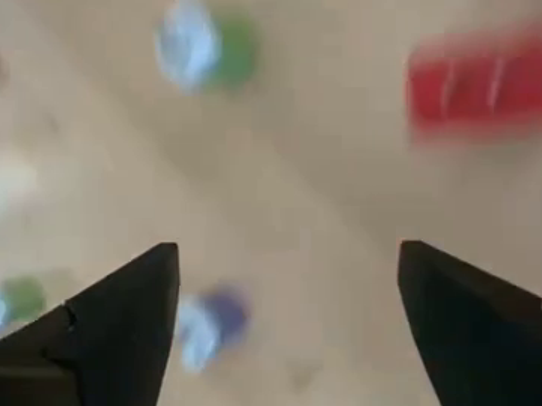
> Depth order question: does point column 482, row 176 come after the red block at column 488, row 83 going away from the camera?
Yes
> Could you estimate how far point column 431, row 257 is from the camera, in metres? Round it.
~0.10 m
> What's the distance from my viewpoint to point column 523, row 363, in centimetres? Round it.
~7 cm
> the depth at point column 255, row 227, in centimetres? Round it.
~27 cm
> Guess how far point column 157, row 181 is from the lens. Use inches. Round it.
~12 in
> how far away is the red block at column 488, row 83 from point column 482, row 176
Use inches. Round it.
~3 in
